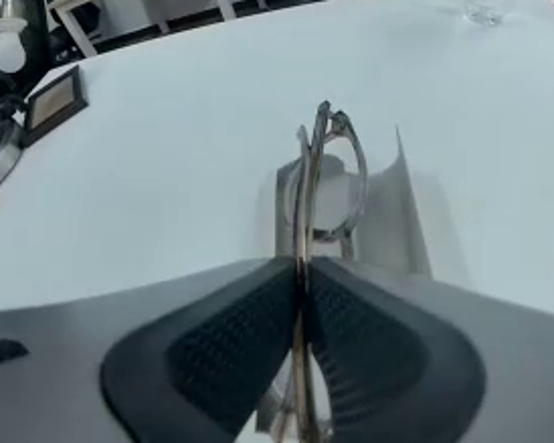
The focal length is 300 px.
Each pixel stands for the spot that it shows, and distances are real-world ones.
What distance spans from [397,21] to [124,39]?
9.008ft

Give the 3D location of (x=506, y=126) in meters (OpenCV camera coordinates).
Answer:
(0.184, -0.063, 0.197)

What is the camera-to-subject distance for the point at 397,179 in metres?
0.209

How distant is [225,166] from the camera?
25.8 cm

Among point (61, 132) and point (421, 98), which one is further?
point (61, 132)

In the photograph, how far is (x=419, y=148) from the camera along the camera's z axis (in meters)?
0.214

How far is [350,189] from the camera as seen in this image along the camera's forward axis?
0.207 m

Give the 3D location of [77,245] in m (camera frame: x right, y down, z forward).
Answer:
(-0.177, 0.032, 0.260)

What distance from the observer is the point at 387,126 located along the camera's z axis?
0.232m

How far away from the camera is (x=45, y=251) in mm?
266

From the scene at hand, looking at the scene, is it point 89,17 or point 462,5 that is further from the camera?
point 89,17

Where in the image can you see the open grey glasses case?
(399, 217)

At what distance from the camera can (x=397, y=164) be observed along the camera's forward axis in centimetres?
21.3

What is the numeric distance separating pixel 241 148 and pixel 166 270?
0.117 metres

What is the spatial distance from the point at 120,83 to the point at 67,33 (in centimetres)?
220.2

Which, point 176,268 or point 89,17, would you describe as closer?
point 176,268

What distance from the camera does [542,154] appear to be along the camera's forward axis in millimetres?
179
